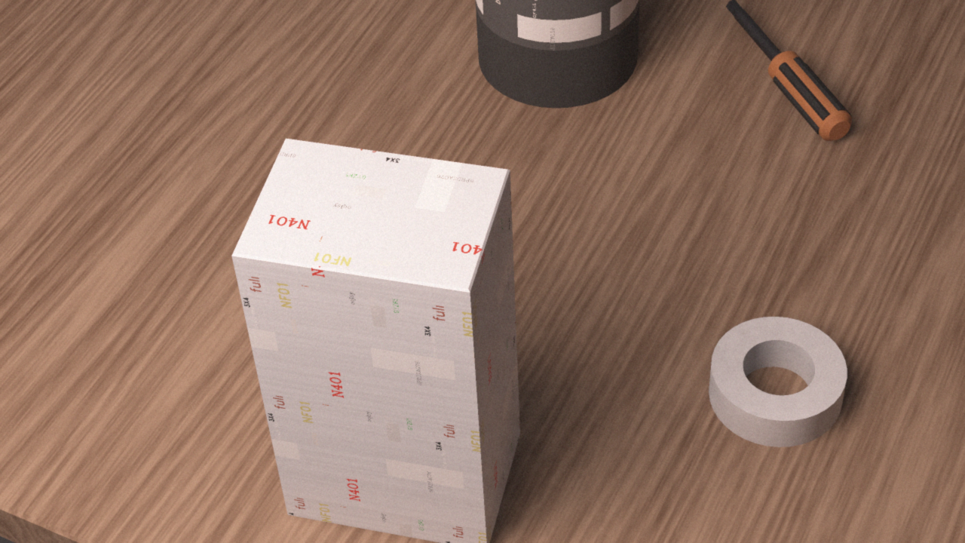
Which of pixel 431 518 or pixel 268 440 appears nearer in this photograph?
pixel 431 518

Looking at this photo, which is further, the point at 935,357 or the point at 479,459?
the point at 935,357

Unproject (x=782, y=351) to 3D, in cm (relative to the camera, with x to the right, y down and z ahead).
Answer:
(13.7, 3.7, 77.8)

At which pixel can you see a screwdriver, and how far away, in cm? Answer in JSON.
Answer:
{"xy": [798, 82], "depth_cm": 89.1}

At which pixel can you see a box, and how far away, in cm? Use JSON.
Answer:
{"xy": [385, 338], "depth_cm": 63.4}

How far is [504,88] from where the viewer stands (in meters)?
0.917

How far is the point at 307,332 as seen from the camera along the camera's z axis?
643mm

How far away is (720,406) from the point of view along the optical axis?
2.496 ft

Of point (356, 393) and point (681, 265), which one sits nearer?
point (356, 393)

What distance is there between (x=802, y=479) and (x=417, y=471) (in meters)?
0.174

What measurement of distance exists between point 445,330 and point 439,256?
0.028 meters

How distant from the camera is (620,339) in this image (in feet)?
2.629

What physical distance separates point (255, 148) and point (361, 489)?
0.254 m

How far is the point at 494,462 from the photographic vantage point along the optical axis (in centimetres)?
71.0

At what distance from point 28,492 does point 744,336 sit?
32.8cm

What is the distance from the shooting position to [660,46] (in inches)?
37.14

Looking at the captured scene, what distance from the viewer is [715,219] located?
0.852 m

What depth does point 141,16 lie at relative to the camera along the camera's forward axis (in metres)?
0.979

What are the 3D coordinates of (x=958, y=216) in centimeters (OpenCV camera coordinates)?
(23.6, -2.7, 84.7)
